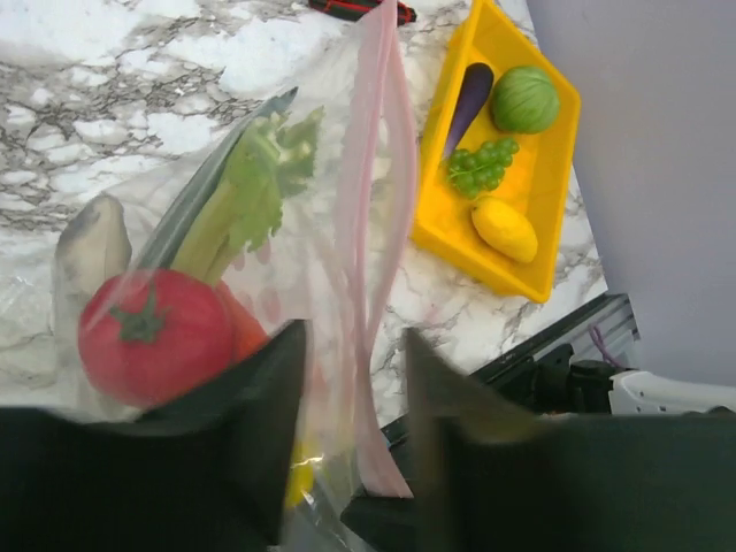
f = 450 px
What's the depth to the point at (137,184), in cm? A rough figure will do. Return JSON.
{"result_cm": 40}
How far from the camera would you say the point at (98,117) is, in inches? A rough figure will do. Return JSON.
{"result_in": 15}
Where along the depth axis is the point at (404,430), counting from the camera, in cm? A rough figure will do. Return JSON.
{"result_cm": 53}
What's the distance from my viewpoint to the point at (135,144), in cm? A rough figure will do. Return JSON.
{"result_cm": 40}
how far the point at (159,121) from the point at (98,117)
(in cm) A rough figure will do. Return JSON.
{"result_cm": 5}
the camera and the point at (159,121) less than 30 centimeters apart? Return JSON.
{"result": false}
